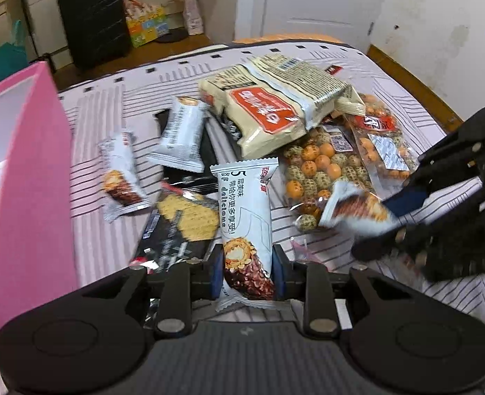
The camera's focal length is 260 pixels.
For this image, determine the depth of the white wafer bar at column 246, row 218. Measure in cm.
14.8 centimetres.
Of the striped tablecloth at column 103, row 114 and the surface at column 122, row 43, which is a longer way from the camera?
The surface at column 122, row 43.
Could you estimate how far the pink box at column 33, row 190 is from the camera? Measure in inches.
5.7 inches.
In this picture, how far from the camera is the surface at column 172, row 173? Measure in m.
0.226 metres.
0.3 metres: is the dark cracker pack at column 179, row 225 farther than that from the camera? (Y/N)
N.
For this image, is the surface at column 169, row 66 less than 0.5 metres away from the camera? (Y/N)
Y.
